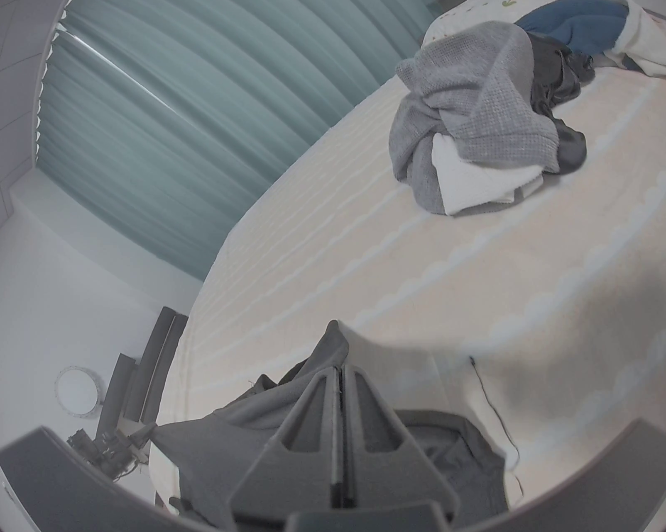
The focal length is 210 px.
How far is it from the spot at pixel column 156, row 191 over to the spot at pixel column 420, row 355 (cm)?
216.4 centimetres.
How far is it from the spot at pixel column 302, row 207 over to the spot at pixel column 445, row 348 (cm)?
48.2 centimetres.
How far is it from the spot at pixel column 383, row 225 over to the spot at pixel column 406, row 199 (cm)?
4.6 centimetres.
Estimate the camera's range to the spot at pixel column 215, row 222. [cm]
173.7 centimetres.
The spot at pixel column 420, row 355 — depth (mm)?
161 millimetres.
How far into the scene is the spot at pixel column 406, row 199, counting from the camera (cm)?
26.9 centimetres.
